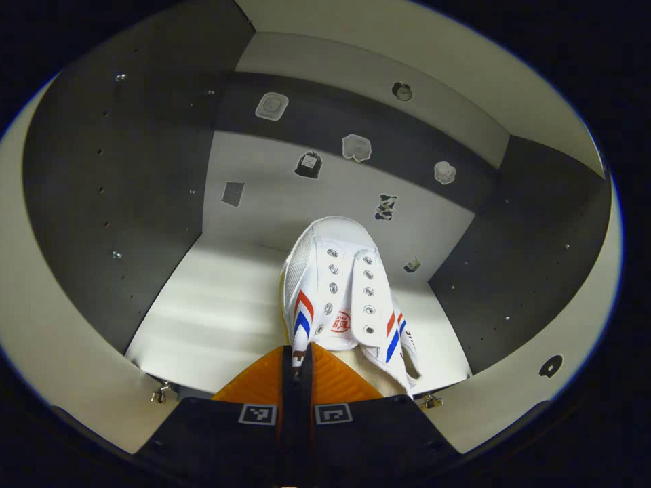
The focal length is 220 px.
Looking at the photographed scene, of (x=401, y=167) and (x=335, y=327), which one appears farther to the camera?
(x=401, y=167)

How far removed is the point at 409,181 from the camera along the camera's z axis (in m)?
0.336

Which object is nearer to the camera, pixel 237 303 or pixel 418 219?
pixel 237 303

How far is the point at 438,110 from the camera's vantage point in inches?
10.29

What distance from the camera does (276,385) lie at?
8.3 cm

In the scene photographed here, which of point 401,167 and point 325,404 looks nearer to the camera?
point 325,404

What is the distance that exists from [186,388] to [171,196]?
246 mm

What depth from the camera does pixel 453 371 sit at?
0.260 meters

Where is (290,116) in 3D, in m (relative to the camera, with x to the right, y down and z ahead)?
(-0.043, -0.210, 0.260)

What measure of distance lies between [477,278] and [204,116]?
0.537 metres

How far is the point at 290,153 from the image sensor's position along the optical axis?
0.967 ft

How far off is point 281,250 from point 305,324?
27.4 centimetres

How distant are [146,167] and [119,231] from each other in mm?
68

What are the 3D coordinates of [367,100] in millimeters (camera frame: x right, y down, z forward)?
(72, -241, 253)

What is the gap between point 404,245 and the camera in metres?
0.413

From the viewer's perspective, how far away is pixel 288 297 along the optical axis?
151mm

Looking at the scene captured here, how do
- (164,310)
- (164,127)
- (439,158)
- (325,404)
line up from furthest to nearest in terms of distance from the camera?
(439,158) → (164,310) → (164,127) → (325,404)

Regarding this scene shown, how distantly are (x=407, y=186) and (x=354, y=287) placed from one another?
0.863ft

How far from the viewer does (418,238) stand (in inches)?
15.99

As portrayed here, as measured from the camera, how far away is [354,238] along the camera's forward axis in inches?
8.00

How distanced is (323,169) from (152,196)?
0.240 m

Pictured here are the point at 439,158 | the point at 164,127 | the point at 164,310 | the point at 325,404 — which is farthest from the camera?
the point at 439,158

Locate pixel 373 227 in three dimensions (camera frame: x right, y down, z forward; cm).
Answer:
(8.6, -3.4, 38.3)
